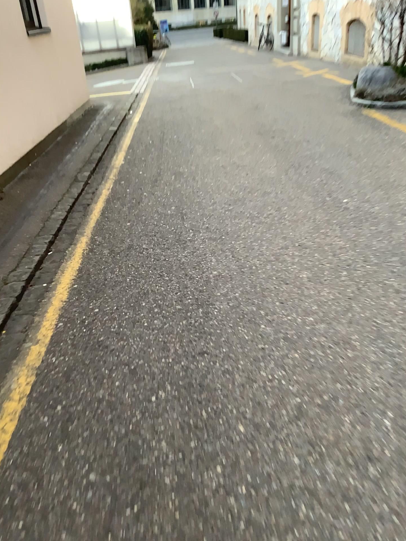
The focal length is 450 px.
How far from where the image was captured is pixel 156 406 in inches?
69.0

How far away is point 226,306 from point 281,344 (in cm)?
41

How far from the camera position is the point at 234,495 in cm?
139

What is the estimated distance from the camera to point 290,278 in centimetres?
249

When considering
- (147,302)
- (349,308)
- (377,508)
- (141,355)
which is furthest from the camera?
(147,302)

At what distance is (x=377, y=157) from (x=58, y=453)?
3.88 meters

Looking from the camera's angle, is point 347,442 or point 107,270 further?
point 107,270

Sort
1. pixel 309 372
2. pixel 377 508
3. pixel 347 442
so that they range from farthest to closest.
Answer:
pixel 309 372 > pixel 347 442 > pixel 377 508

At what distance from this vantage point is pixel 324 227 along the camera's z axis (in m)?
3.03

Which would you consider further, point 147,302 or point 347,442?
point 147,302

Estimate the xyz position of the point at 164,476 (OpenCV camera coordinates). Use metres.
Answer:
(-0.12, 0.67, 1.48)

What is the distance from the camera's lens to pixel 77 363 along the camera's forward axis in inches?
79.8

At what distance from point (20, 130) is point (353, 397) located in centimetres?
437

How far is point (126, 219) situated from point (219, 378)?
6.60 feet

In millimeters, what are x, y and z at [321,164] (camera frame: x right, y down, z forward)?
(1124, -1005, 4270)

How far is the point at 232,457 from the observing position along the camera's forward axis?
151 cm

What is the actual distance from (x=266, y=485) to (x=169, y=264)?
63.1 inches

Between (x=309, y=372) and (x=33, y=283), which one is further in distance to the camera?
(x=33, y=283)

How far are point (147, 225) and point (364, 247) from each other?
5.07 feet

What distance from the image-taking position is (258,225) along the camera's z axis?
317cm

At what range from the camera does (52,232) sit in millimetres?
3410

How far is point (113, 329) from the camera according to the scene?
2.24 metres

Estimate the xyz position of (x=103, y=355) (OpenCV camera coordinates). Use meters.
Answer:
(-0.45, 0.39, 2.07)
